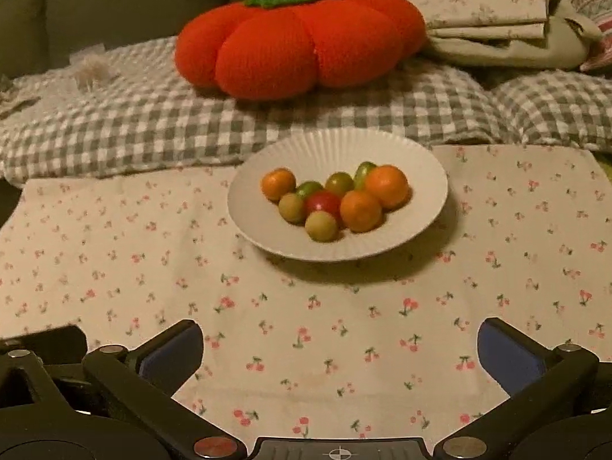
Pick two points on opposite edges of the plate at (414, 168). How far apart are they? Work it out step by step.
True span ≈ 20.9 cm
Edge pixels: (227, 195), (448, 195)
Span in pixels = 448 - 227 = 221 px
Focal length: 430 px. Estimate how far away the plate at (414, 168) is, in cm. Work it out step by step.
Distance from the camera = focal length * true span / span in pixels = 430 * 20.9 / 221 = 40.7 cm
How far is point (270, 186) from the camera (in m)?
0.41
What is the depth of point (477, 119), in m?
0.49
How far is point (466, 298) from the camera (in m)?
0.33
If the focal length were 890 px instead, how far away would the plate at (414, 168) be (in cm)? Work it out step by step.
Distance from the camera = focal length * true span / span in pixels = 890 * 20.9 / 221 = 84.2 cm
